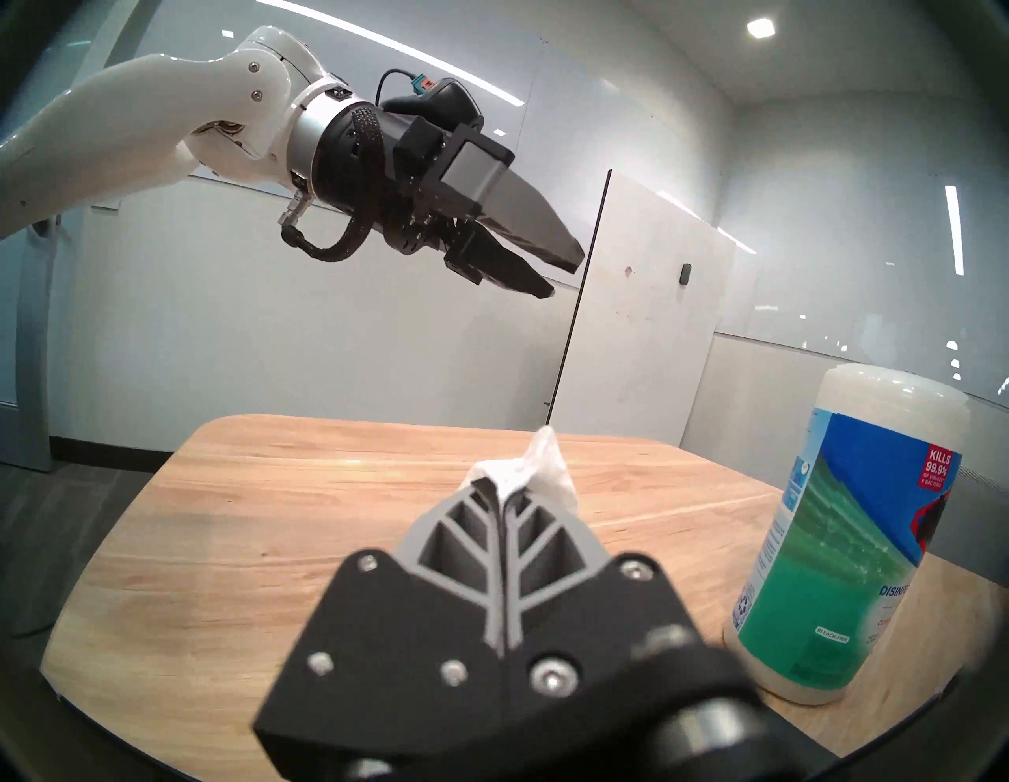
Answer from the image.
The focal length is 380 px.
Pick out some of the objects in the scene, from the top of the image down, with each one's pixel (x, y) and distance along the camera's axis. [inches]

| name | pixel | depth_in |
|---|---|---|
| white board panel | [177, 309] | 53.1 |
| white board panel | [648, 311] | 85.8 |

